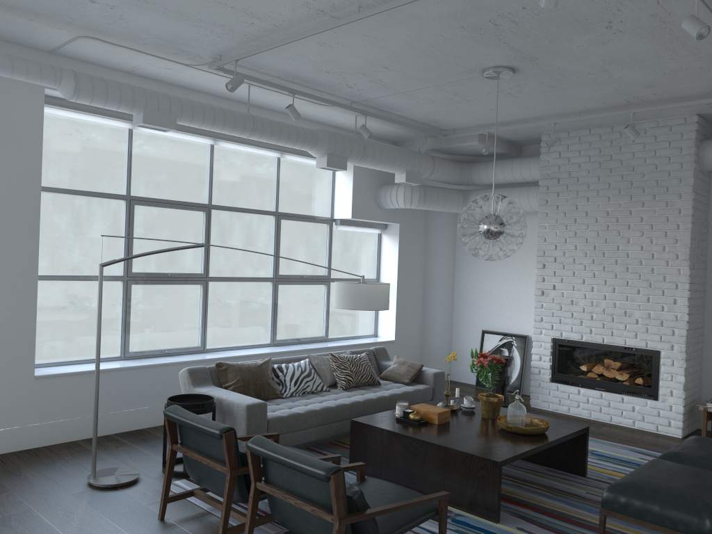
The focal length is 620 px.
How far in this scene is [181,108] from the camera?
5.12 m

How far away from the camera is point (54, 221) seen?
18.5 meters

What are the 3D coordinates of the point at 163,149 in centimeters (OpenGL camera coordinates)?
(-697, 426, -2228)

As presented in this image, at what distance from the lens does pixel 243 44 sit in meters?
4.63

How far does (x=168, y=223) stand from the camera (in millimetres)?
22375

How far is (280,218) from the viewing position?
7.23 meters

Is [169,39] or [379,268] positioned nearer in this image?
[169,39]

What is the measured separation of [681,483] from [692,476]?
0.18 meters

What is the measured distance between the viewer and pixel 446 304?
28.5 feet

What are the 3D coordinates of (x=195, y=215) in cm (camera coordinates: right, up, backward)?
(-610, 197, -2348)

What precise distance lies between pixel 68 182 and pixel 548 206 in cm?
1564

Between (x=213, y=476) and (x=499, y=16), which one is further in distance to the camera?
(x=499, y=16)

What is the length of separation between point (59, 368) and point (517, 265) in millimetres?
5497

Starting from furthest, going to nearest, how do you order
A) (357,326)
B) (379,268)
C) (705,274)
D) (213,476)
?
(357,326) > (379,268) > (705,274) > (213,476)

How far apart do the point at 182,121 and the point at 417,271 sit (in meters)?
4.34

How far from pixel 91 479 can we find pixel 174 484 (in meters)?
0.58

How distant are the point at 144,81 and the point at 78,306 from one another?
1453 cm

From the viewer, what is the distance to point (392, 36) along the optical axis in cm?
435

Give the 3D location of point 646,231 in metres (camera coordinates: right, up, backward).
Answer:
(3.02, 0.36, -6.40)

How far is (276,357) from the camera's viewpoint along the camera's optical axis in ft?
22.5

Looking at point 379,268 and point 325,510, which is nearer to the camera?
point 325,510

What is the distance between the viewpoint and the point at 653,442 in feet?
19.5

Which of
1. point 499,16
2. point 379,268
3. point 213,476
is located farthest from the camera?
point 379,268
